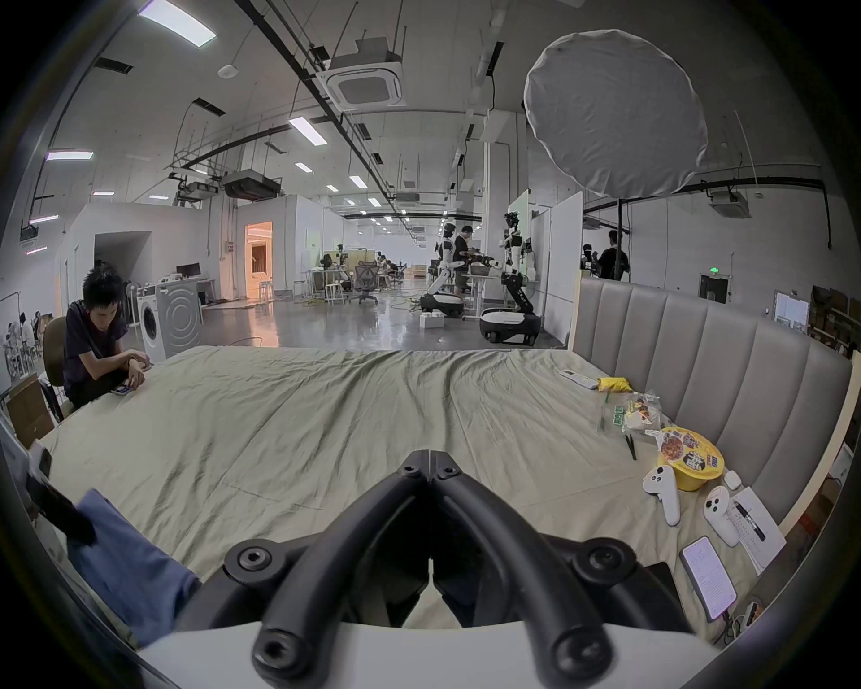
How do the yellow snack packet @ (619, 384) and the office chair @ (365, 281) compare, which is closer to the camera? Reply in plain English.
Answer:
Pretty sure it's the yellow snack packet.
